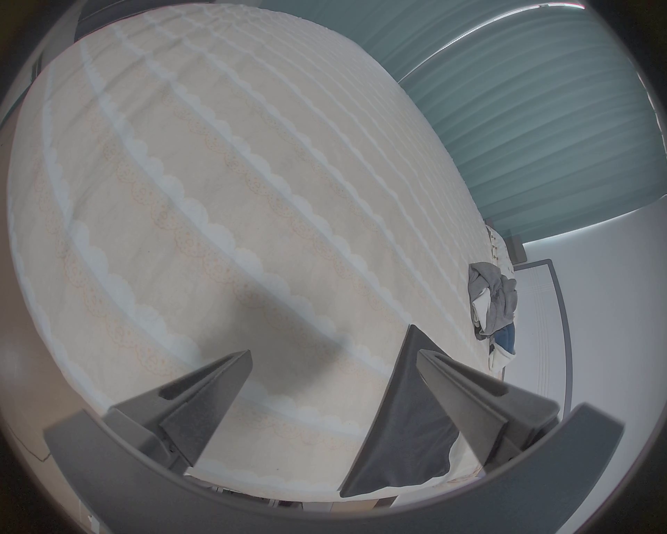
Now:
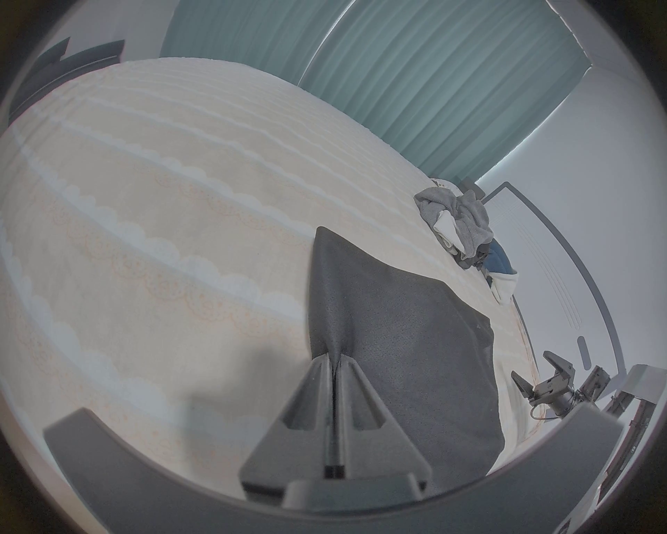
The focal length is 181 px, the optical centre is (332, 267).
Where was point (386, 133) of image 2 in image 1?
[465, 163]
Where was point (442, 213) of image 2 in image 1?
[484, 291]
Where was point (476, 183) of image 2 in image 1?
[524, 245]
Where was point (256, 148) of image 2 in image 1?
[391, 225]
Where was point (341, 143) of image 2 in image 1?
[437, 198]
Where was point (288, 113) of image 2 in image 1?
[406, 151]
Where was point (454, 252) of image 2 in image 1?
[477, 325]
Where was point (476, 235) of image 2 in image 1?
[499, 322]
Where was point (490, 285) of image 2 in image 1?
[490, 352]
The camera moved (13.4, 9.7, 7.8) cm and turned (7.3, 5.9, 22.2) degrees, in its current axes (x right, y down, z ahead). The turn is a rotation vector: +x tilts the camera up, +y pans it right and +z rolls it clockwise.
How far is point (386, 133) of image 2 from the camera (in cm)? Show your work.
Match in image 1: (465, 163)
Lens distortion: too large to triangulate
Depth by eye ~ 120.2 cm
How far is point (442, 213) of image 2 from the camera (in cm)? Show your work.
Match in image 1: (484, 291)
Lens distortion: too large to triangulate
Depth by eye ~ 40.3 cm
